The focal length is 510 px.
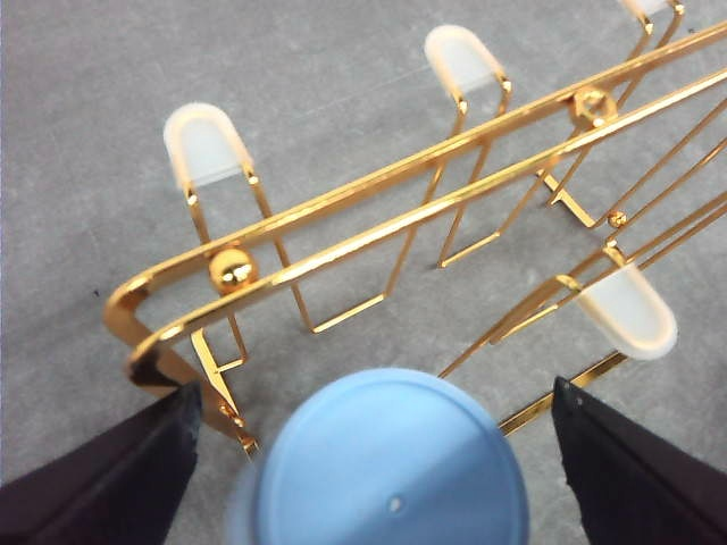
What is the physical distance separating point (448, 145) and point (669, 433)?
0.213 metres

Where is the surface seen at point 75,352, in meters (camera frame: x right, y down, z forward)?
(-0.153, 0.041, 0.262)

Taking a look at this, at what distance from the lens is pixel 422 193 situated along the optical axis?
0.316 m

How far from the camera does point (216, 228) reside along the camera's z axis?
297 millimetres

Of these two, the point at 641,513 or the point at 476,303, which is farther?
the point at 476,303

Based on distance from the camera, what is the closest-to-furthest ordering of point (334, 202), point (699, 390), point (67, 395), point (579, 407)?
1. point (579, 407)
2. point (334, 202)
3. point (67, 395)
4. point (699, 390)

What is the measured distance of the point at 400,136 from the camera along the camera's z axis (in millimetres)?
332

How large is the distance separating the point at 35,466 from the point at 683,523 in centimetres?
26.5

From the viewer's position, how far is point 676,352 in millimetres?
286

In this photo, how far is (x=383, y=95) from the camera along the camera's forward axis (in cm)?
34.5

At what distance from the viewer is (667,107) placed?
0.154 meters

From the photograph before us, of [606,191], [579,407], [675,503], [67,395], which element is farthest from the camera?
[606,191]

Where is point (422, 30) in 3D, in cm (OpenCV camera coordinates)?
(3.1, -17.4, 37.3)

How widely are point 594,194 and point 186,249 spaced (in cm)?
24.8

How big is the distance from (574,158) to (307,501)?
0.294m

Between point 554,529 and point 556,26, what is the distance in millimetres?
337

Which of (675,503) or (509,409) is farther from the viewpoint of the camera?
(509,409)

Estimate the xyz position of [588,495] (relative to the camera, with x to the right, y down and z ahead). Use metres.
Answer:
(0.043, 0.046, 0.106)

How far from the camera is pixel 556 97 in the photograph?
0.496 ft

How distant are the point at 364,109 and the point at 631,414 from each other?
0.240 m

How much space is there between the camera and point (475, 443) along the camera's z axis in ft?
0.359

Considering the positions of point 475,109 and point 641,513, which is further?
point 475,109

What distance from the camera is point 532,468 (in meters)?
0.255
